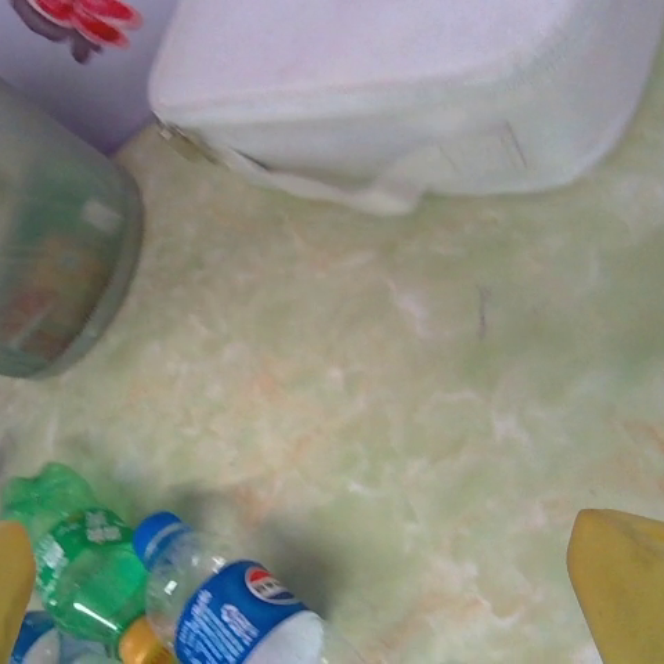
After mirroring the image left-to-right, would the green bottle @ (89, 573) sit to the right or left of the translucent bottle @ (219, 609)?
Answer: Right.
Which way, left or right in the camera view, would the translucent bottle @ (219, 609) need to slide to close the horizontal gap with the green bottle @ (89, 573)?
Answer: Left.
